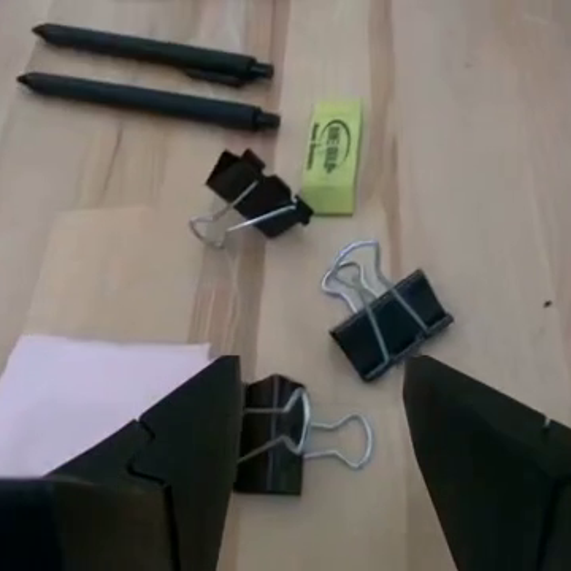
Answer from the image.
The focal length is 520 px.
check: width of the yellow-green eraser < 3.1cm? Write 1 for yes and 0 for no.
1

